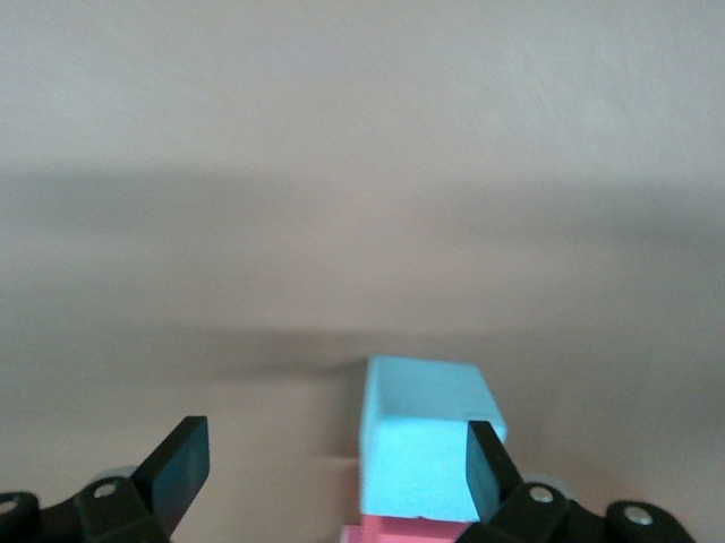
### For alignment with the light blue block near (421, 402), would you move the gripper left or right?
From what I can see, right.

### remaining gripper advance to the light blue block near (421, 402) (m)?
That'd be 0.037 metres.

